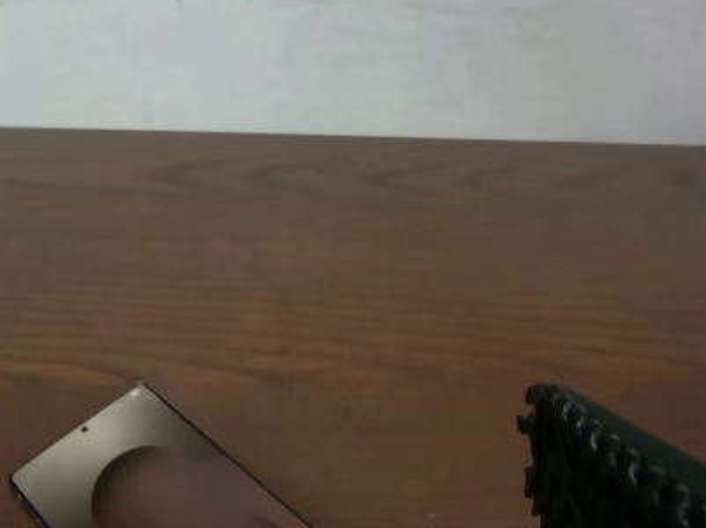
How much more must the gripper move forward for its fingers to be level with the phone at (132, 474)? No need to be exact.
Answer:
approximately 0.11 m
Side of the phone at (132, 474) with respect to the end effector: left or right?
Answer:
left
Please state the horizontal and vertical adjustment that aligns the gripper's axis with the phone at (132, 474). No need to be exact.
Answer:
left by 0.06 m / down by 0.14 m
